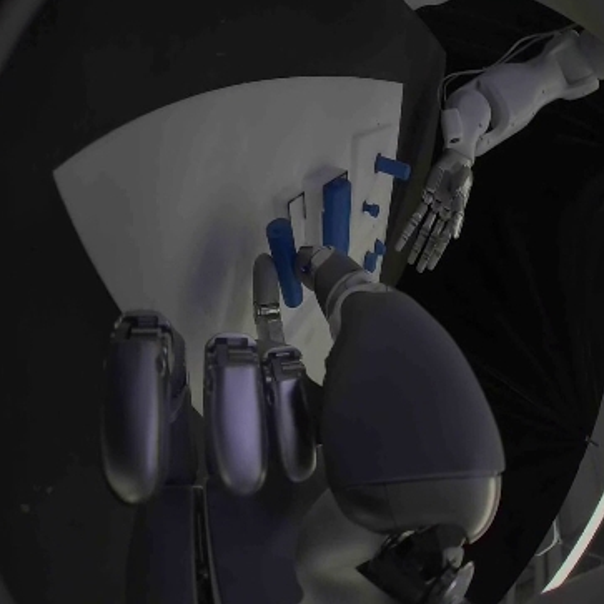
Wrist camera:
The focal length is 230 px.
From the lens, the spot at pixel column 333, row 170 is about 186 mm away.
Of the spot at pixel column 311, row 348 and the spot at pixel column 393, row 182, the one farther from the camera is the spot at pixel column 393, row 182.
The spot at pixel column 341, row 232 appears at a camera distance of 189 mm.
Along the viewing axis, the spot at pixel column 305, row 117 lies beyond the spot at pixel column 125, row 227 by 66 mm.
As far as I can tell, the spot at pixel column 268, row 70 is 114 mm from the camera.
